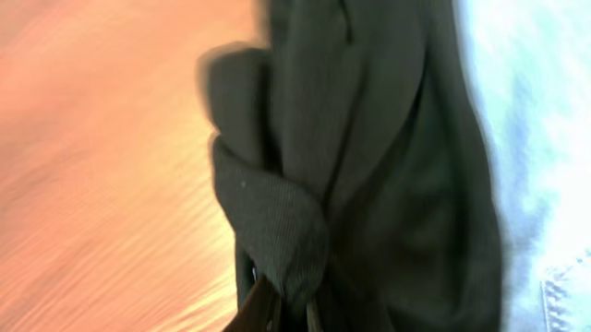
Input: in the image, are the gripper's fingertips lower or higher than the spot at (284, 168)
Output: lower
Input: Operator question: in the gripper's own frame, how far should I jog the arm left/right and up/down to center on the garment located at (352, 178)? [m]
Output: 0.045 m to the right, 0.034 m down
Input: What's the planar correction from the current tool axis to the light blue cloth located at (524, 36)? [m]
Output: 0.173 m to the right, 0.067 m up
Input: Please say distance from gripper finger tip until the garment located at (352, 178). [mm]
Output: 144 mm
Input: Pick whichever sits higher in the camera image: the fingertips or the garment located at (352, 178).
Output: the garment located at (352, 178)
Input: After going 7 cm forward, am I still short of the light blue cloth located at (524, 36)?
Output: yes
